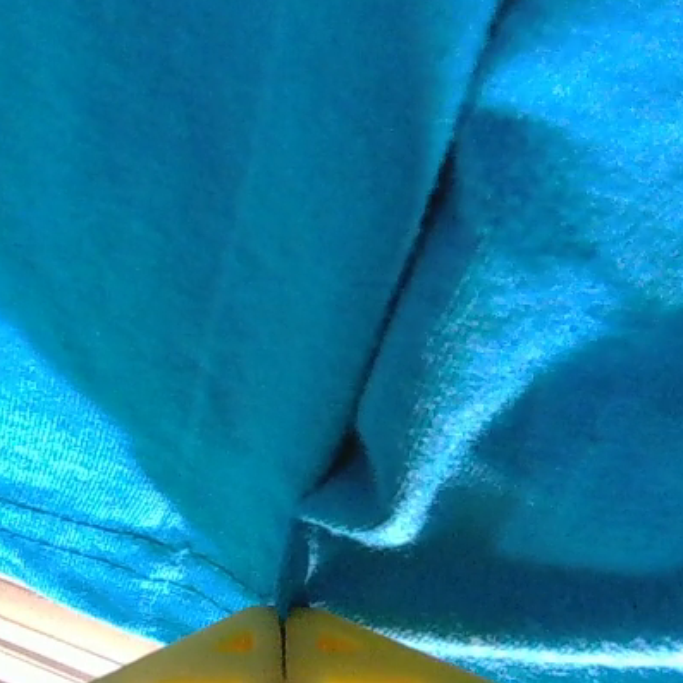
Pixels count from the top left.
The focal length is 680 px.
Left or right: which way must the jaws travel to line up with the blue cloth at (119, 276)? left
From this vantage point, how far off is the blue cloth? No need to be exact. 0.08 metres
by how far is the blue cloth above or below the gripper axis in the wrist cam image
No need to be exact. 0.05 metres up
